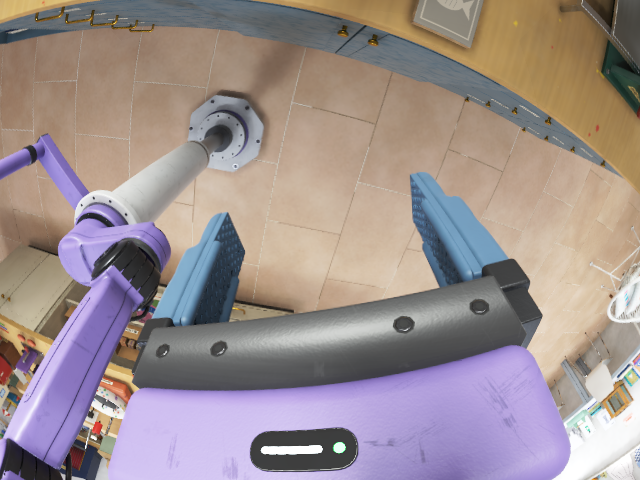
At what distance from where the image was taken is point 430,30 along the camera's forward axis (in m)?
0.402

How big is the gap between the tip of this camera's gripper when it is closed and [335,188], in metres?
1.343

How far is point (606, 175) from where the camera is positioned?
1448mm

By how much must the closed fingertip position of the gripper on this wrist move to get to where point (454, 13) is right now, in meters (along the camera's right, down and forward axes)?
(0.237, -0.387, 0.221)

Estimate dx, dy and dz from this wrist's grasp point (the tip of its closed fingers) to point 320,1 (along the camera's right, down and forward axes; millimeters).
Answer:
(0, -387, 229)

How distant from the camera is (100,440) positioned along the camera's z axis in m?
2.515

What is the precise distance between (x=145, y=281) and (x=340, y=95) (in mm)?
1198

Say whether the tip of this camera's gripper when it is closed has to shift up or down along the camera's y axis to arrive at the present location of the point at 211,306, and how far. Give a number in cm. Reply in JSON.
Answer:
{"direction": "down", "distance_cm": 4.0}

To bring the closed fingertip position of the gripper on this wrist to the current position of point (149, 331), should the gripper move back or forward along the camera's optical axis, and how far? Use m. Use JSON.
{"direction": "back", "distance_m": 0.068}

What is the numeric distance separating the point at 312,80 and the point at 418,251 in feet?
3.676

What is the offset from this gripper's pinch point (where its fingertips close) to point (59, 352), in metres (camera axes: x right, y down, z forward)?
(-0.228, 0.111, 0.019)

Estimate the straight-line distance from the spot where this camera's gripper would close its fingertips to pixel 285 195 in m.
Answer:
1.353

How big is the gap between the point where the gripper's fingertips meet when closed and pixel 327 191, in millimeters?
1345

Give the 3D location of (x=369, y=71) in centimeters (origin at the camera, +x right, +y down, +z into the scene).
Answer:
(22.5, -76.6, 117.8)

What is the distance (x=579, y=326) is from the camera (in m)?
2.384

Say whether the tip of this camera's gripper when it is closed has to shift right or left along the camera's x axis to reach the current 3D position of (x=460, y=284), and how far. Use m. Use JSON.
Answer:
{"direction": "right", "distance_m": 0.033}

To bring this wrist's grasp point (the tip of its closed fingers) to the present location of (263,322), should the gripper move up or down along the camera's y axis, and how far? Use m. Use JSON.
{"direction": "down", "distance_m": 0.033}

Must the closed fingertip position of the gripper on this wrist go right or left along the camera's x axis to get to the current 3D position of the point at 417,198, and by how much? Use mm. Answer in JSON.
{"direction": "right", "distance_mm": 45}

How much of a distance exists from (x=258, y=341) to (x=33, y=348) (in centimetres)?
192.6

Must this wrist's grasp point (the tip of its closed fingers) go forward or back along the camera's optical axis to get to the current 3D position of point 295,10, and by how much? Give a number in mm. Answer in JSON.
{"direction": "forward", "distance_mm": 313}
